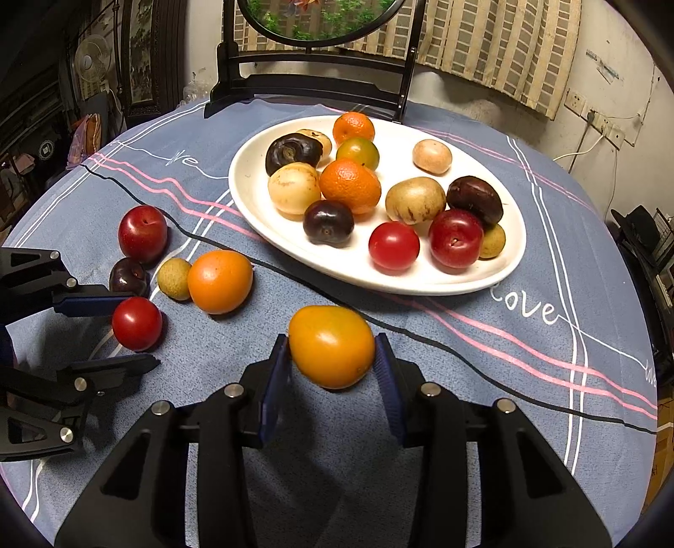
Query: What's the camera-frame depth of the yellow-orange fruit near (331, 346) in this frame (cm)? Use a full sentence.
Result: The distance between the lens and the yellow-orange fruit near (331, 346) is 10.3 centimeters.
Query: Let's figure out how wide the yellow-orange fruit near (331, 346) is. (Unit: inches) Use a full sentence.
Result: The yellow-orange fruit near (331, 346) is roughly 1.5 inches across.
